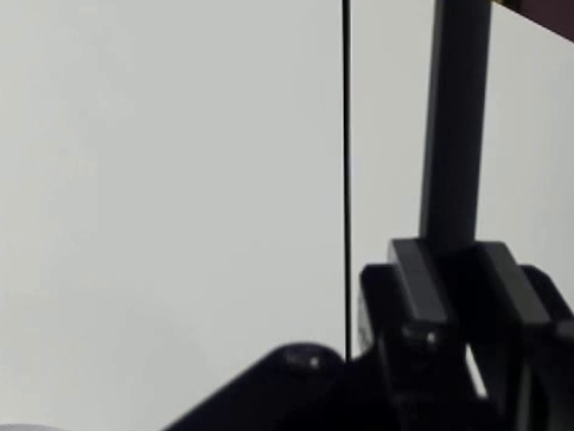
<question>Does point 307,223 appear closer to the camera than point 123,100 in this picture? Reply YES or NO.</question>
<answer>NO</answer>
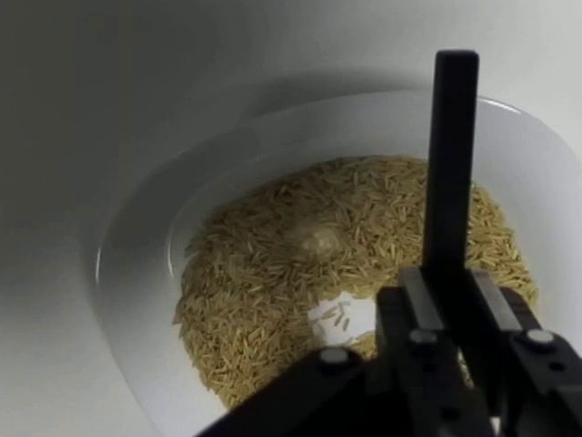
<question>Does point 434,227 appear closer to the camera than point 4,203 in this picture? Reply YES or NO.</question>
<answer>YES</answer>
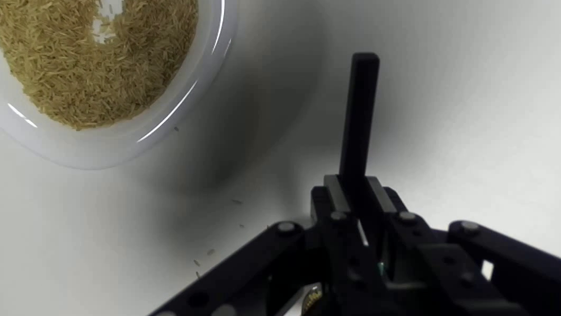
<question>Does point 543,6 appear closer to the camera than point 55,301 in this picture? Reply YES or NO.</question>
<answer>YES</answer>
